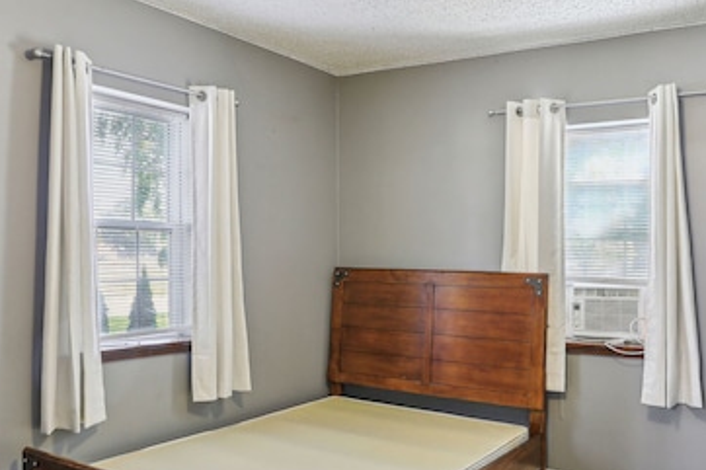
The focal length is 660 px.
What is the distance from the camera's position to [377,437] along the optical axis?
313cm

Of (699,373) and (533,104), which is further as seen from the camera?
(533,104)

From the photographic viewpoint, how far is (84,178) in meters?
2.83

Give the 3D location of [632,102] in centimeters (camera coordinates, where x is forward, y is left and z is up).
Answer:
(326, -144, 68)

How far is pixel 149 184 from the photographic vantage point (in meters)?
3.31

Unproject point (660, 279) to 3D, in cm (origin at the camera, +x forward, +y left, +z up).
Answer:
(299, -147, -21)

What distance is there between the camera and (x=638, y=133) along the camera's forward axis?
3.29m

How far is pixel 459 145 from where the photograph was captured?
12.7 ft

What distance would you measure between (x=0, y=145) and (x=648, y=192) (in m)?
2.88

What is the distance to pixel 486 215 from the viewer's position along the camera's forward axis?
3.73 m

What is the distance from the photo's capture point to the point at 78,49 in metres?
3.00

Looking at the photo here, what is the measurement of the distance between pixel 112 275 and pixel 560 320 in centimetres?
220

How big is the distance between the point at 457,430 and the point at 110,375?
1643 mm

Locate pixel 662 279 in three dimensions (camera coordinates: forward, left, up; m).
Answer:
(2.98, -1.48, -0.21)

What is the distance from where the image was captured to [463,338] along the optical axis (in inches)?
141

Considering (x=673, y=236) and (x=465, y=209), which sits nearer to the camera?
(x=673, y=236)

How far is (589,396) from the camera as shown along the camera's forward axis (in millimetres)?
3333

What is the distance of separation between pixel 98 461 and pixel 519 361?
2.04 m

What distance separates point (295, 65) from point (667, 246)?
2.36 meters

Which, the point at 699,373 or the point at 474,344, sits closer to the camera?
the point at 699,373

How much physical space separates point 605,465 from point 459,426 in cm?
81
